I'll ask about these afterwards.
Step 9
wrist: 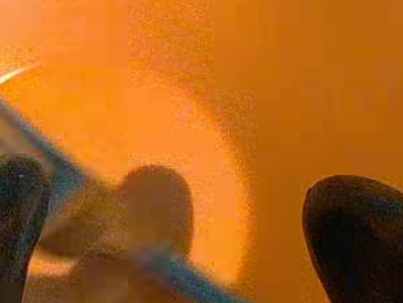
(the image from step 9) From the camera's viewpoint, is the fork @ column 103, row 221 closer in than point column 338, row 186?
No.
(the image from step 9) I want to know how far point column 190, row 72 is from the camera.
15.8cm.
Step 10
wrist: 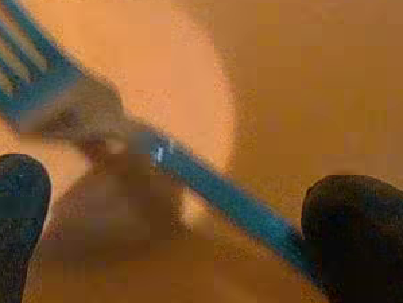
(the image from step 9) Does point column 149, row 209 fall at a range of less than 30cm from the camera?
Yes.
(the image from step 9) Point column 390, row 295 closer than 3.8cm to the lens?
No.
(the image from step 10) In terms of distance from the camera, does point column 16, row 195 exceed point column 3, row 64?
No.
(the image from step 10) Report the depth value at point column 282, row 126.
14.8cm.
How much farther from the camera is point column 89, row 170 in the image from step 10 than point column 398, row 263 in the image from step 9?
6.6cm.
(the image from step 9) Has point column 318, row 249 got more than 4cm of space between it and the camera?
Yes.
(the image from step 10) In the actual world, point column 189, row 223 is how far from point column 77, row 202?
3.0cm.
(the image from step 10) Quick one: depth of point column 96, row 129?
14.5cm.
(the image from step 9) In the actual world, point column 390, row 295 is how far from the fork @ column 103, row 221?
8.4cm.
